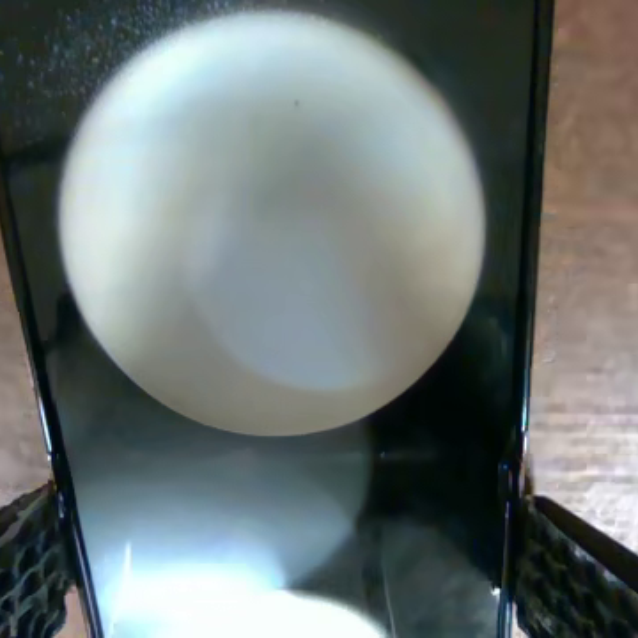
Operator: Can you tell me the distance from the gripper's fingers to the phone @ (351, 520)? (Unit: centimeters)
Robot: 1 centimeter
